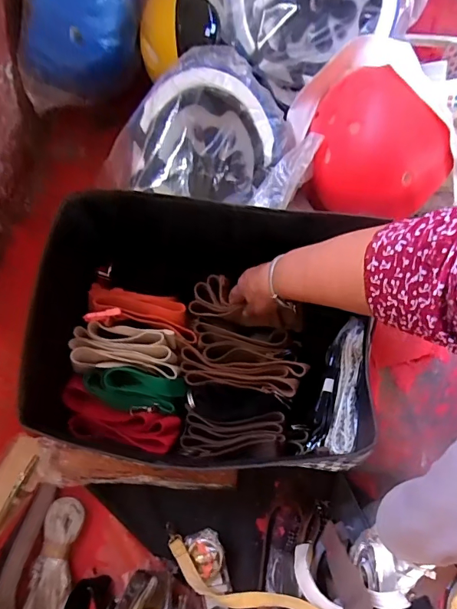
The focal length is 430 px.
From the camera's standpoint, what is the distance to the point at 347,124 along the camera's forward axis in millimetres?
638

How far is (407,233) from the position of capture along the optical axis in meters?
0.348

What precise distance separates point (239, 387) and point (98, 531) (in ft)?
0.953

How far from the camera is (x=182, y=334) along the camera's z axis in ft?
2.050

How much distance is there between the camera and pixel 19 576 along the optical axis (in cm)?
53.8

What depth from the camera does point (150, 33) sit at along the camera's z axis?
0.760 meters

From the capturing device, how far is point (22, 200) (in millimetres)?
821

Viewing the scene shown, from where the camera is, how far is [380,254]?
0.367 m

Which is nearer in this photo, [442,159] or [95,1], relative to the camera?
[442,159]

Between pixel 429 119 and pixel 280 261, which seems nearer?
pixel 280 261

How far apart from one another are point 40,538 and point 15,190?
21.94 inches

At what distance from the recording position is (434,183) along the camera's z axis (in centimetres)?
61.7

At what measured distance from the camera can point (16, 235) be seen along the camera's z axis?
81.7 cm

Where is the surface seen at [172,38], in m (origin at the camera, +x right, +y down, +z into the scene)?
(-0.069, -0.358, 0.719)

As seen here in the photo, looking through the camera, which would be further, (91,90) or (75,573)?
(91,90)

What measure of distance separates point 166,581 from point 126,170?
22.29 inches

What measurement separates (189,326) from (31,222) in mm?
371

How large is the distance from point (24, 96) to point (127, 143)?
0.225 metres

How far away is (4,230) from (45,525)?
0.484 metres

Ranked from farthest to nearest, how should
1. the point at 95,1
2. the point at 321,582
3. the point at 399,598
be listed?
the point at 95,1
the point at 321,582
the point at 399,598

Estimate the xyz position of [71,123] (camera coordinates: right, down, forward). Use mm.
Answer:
(-271, -304, 902)

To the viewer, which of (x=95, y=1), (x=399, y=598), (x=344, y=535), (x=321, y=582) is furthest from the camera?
(x=95, y=1)

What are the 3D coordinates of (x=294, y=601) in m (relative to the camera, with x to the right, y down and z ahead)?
(0.070, 0.322, 0.401)
